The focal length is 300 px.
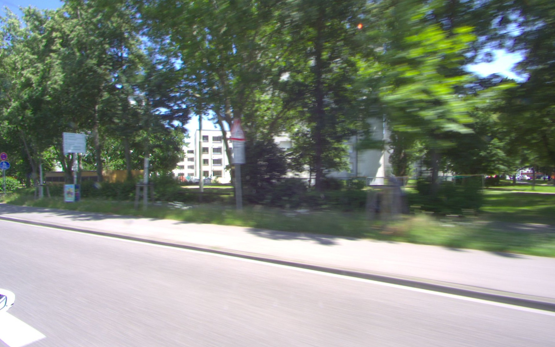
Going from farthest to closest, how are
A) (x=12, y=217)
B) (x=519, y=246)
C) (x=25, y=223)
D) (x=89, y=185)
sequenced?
1. (x=89, y=185)
2. (x=12, y=217)
3. (x=25, y=223)
4. (x=519, y=246)

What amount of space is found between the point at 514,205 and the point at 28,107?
2803cm

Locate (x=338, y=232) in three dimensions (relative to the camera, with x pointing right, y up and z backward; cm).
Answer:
(157, -144, -759)

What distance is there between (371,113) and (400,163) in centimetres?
3716

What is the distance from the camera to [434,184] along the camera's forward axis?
11.2 meters

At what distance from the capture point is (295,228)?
8.09 meters

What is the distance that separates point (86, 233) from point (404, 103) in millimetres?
9410

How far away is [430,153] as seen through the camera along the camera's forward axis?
11.6 m

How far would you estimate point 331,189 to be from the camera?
46.4ft

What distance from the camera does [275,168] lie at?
1419cm

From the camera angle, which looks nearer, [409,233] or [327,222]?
[409,233]

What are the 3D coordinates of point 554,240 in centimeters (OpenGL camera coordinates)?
(560, -130, -598)

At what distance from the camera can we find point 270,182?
1524 cm

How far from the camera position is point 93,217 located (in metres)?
11.4

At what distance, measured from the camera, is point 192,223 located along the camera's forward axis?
964 cm

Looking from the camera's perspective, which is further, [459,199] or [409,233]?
[459,199]

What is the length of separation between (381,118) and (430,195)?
17.5ft

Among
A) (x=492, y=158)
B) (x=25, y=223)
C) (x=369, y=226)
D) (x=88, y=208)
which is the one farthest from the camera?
(x=492, y=158)

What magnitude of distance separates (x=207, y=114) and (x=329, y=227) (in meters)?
19.4

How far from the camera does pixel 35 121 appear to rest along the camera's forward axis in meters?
17.0

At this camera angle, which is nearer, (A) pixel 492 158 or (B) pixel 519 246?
(B) pixel 519 246

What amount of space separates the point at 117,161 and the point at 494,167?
6192 centimetres

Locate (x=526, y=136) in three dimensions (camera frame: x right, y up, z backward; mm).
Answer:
(21429, 3021, -25575)
